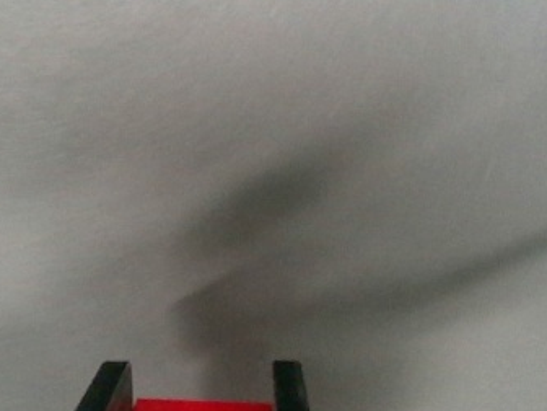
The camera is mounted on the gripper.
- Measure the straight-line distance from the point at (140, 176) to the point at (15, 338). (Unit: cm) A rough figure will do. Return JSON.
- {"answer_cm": 6}
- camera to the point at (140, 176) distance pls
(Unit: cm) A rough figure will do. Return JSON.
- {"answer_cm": 16}
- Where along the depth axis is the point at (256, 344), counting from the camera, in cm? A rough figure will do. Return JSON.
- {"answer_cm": 18}
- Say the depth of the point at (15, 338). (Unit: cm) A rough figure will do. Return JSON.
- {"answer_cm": 18}
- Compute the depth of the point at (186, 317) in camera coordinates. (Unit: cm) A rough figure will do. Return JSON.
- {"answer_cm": 18}
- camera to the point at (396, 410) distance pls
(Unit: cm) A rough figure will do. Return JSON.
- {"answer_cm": 19}
